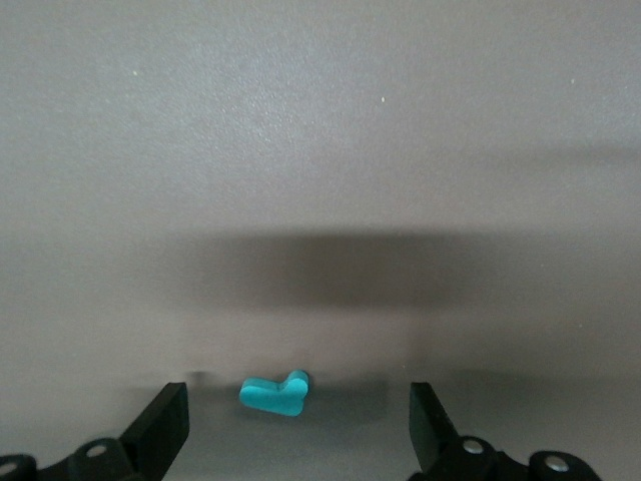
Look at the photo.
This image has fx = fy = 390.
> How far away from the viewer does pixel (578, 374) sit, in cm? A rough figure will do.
Around 16 centimeters.
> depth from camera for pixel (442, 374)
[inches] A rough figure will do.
Approximately 6 inches.
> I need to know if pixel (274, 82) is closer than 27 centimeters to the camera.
Yes.
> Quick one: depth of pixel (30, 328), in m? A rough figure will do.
About 0.15 meters from the camera.
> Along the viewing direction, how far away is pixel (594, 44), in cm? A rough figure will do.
Its depth is about 14 centimeters.
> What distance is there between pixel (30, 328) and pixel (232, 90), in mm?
124 millimeters or so.
